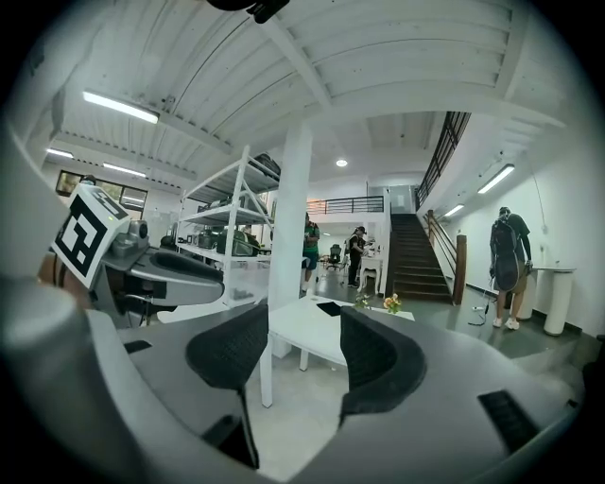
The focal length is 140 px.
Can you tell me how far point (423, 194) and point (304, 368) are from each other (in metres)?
6.060

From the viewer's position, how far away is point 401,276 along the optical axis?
2.796m

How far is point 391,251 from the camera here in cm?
250.8

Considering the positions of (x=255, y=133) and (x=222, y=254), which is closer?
(x=222, y=254)

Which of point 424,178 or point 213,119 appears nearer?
point 213,119

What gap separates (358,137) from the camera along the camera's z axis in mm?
4764

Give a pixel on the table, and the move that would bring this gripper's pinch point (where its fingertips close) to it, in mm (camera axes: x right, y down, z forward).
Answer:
(309, 349), offset (28, 419, 411)

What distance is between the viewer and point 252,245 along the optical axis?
1.328m

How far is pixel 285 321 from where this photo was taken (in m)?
0.705

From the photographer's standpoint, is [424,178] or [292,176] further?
[424,178]

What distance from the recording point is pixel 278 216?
4.591 ft

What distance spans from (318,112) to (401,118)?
4476 millimetres

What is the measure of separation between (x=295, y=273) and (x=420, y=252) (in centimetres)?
363.0

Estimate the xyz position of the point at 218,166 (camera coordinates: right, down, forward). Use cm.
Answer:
(-182.0, -150.9, 259.3)

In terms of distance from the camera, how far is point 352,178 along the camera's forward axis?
670.2 cm

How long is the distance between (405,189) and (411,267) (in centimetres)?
440.5

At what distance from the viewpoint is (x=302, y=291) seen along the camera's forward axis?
108.83 inches

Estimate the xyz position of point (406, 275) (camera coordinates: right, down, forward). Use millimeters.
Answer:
(2261, 841, 2762)
